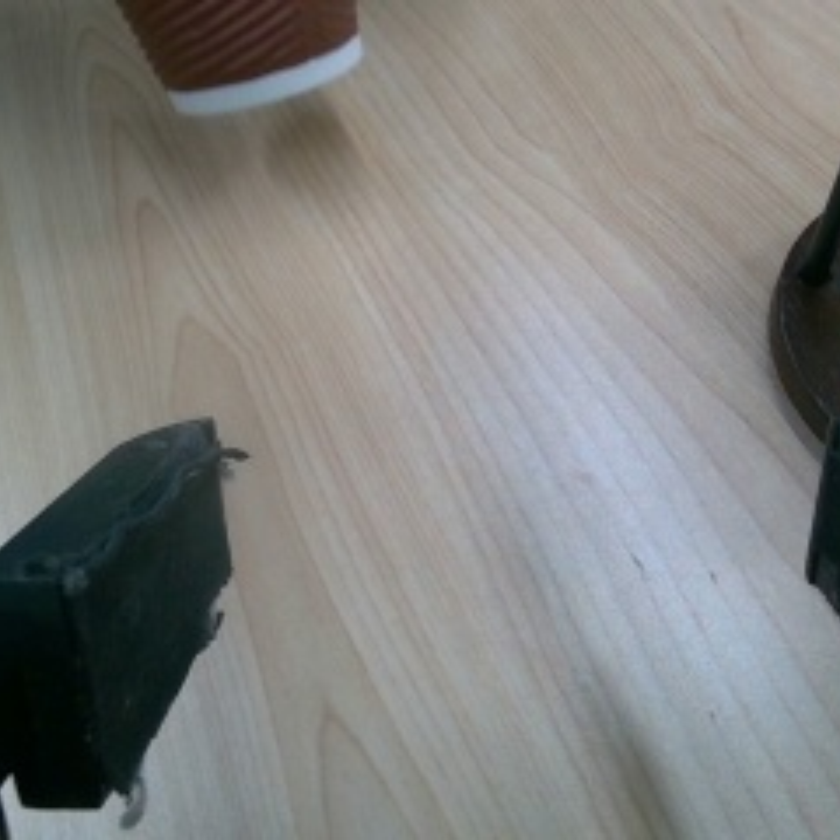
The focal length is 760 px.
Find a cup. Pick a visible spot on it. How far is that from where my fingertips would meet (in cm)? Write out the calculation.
Where the fingertips would meet: pixel (516, 463), depth: about 11.2 cm
Cup: pixel (243, 54), depth: about 20.2 cm
Forward = object depth - fingertip depth = 20.2 - 11.2 = 9.0 cm
Right of the fingertips: about -6.6 cm
Down from the fingertips: about -10.4 cm
Total distance = sqrt(forward^2 + right^2 + down^2) = sqrt(9.0^2 + (-6.6)^2 + (-10.4)^2) = 15.3 cm
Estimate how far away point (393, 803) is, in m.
0.162
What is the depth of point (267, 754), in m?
0.169
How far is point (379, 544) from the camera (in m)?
0.192
